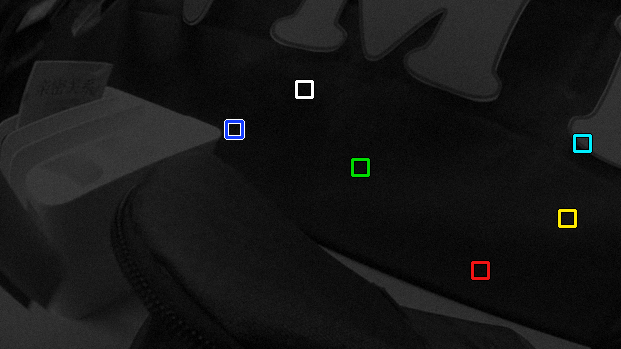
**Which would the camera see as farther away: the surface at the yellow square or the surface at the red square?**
The surface at the red square.

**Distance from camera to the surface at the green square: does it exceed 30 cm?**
Yes.

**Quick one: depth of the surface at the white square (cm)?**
55.5 cm.

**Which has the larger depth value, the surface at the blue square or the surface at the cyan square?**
The surface at the blue square.

